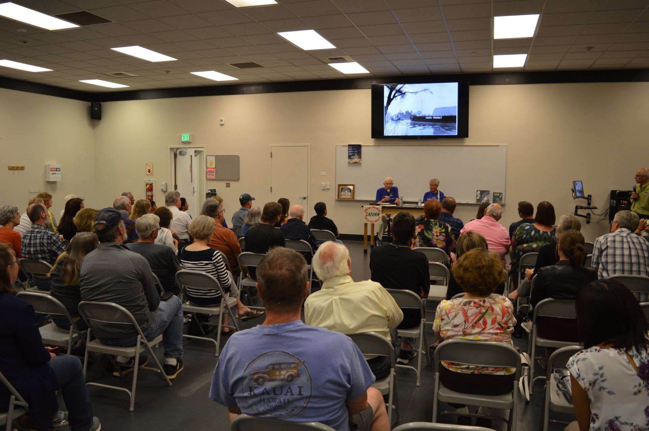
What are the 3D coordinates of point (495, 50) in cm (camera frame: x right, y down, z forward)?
(292, -283, 797)

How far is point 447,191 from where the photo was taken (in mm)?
10305

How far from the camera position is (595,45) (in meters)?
7.51

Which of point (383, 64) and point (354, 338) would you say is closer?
point (354, 338)

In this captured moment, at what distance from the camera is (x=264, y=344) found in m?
1.66

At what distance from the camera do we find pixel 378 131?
10.5 metres

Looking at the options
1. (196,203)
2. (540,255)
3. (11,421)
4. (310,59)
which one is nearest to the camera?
(11,421)

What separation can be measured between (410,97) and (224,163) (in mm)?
5051

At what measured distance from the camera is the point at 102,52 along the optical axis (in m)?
8.50

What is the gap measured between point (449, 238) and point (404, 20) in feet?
10.5

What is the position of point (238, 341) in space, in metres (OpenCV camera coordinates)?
(-0.32, 0.46, 1.71)

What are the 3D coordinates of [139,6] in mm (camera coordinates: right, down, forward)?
(-2403, -2712, 6031)

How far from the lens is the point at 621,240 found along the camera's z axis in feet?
13.1

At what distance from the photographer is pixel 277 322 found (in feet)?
5.78

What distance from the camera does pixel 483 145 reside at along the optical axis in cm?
999

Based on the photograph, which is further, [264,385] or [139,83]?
[139,83]

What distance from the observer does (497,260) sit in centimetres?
279

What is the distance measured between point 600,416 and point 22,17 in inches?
314

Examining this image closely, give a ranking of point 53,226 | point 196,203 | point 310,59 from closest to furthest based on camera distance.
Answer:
point 53,226, point 310,59, point 196,203

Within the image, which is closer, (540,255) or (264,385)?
(264,385)

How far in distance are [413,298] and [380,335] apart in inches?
35.6

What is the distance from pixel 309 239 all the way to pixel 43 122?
32.2ft

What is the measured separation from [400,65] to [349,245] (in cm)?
400
